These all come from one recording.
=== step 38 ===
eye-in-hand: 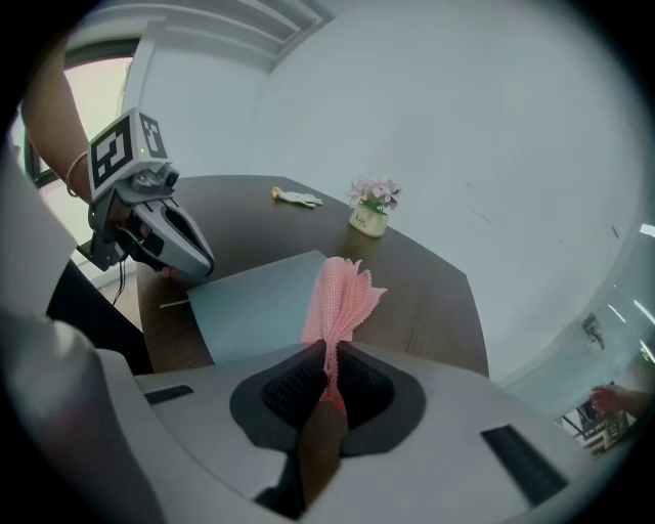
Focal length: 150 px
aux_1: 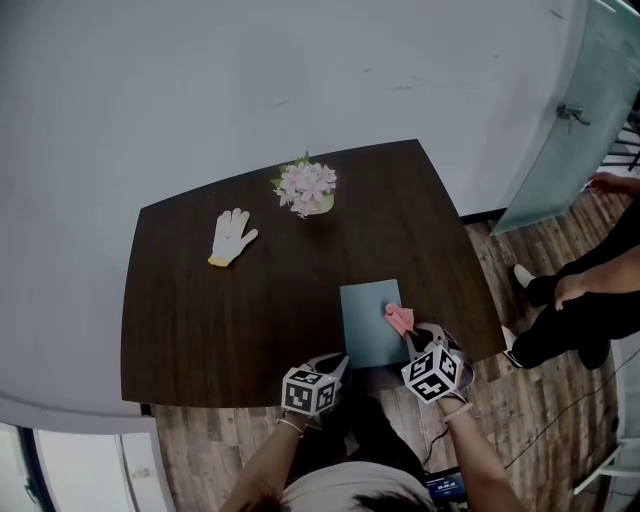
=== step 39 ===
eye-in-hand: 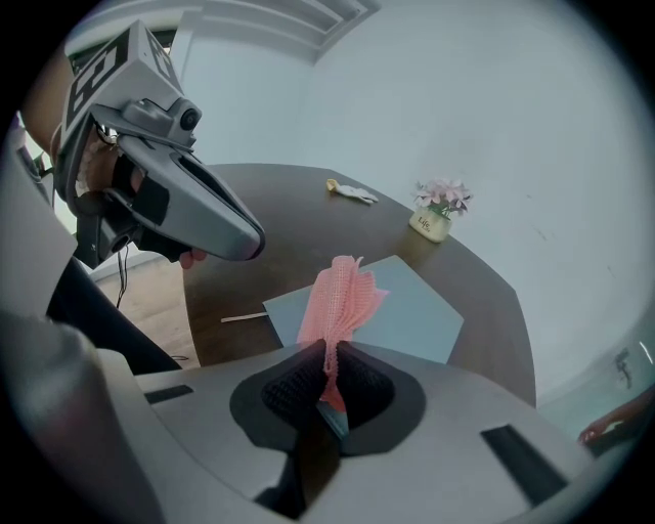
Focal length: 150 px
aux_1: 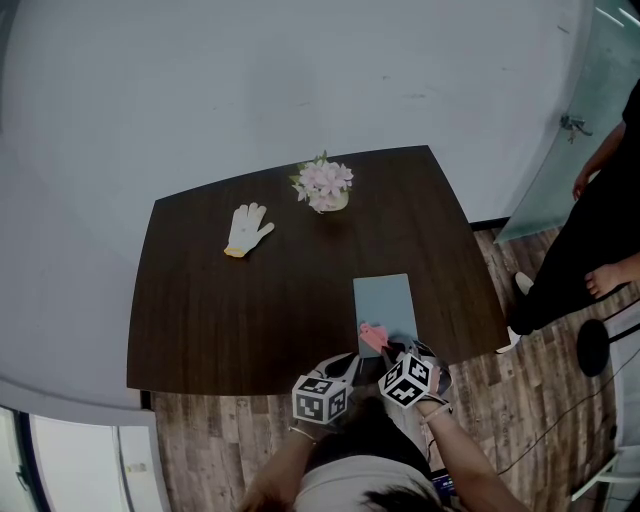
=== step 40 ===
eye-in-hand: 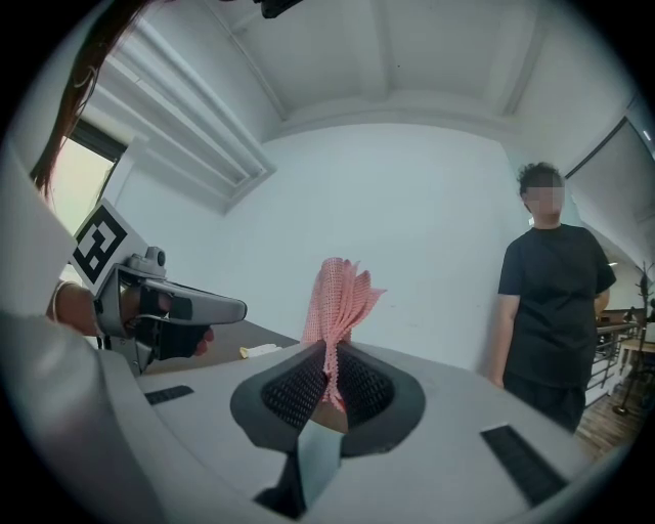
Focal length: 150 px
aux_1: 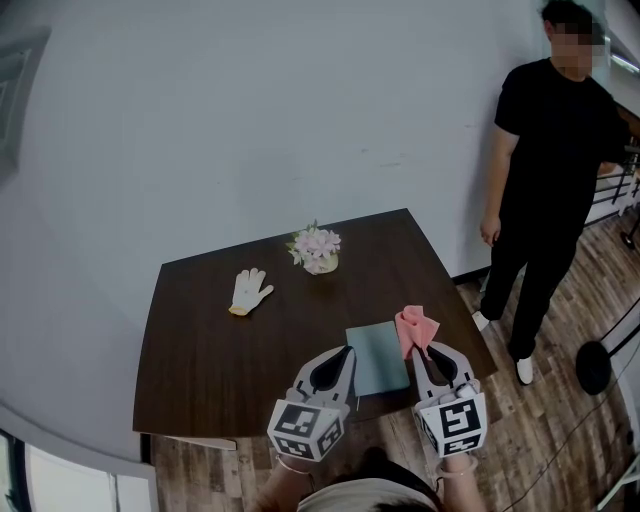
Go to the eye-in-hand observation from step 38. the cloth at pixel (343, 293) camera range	120mm
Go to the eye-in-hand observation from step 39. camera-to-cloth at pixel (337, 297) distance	121mm
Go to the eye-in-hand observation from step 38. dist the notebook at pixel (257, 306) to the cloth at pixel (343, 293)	114mm
